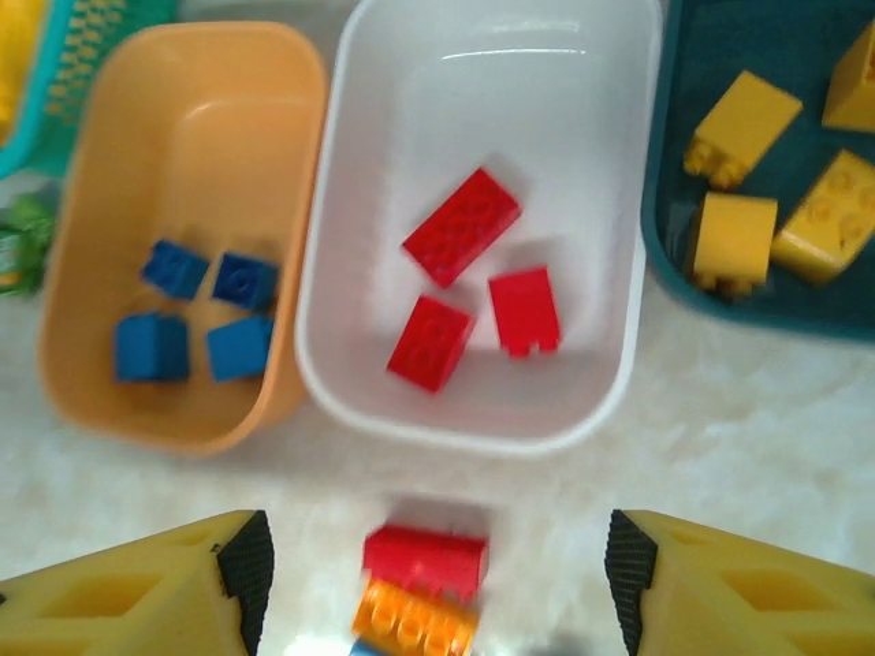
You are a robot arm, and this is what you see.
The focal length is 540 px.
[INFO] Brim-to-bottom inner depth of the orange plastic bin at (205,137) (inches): 2.5 in
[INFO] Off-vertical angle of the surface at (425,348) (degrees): 87°
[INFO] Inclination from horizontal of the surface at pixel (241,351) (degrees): 1°
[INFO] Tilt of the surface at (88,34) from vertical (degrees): 14°
